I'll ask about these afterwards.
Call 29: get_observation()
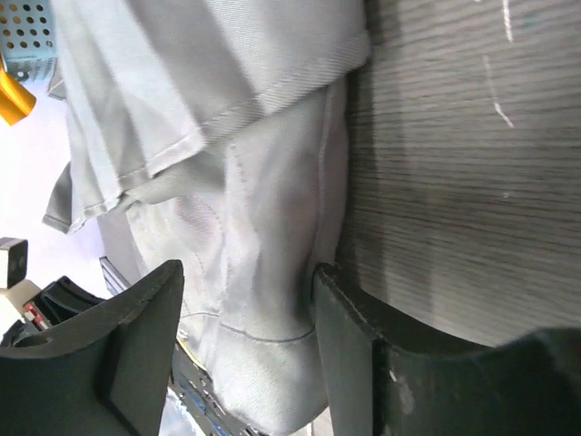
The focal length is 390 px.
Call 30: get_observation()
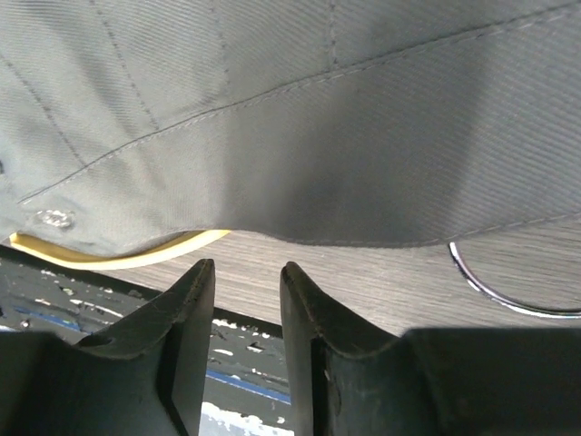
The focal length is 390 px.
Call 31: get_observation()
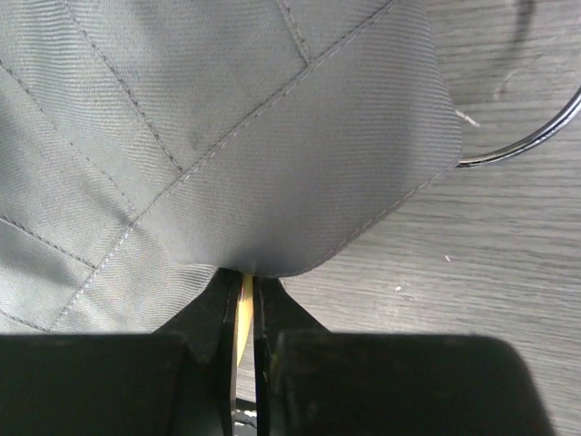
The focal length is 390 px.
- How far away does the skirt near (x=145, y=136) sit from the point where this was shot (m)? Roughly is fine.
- 0.12 m
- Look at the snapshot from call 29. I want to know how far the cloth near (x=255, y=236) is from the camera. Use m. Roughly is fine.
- 0.14 m
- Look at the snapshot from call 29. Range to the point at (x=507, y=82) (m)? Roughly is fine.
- 0.11 m
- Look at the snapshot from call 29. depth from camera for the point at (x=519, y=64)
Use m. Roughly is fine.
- 0.11 m
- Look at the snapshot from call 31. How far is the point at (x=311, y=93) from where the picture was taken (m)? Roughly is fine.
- 0.11 m
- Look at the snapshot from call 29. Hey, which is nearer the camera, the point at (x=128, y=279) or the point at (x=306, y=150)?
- The point at (x=306, y=150)
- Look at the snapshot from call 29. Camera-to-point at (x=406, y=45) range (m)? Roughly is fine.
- 0.13 m
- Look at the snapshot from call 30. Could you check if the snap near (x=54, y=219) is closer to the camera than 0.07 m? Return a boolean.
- False
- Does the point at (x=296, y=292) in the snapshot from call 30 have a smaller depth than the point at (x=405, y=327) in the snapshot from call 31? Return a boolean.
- True
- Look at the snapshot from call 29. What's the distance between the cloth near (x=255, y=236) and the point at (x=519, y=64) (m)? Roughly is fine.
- 0.09 m
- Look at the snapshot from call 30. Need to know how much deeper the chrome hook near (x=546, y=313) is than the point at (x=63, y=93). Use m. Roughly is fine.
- 0.03 m
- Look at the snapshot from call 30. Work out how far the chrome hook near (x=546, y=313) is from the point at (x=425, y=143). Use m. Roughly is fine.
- 0.10 m
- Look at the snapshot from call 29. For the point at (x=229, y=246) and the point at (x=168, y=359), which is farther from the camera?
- The point at (x=229, y=246)
